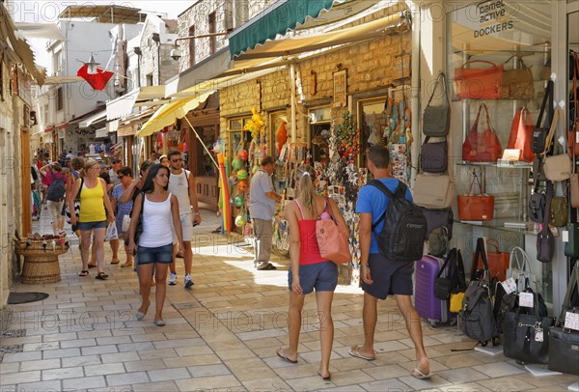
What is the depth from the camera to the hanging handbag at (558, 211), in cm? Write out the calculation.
Opposite edges: (559, 196), (557, 227)
Real span across the line of sight ≈ 25.6 cm
Span in pixels = √((559 - 557)² + (227 - 196)²) = 31 px
Focal length ≈ 690 px
Depth = focal length × real span / span in pixels = 690 × 25.6 / 31 = 569.8 cm
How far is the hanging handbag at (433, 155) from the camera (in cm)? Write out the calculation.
Opposite edges: (428, 136), (428, 173)
Real span across the line of sight ≈ 36.8 cm
Span in pixels = 173 - 136 = 37 px
Depth = focal length × real span / span in pixels = 690 × 36.8 / 37 = 686.3 cm
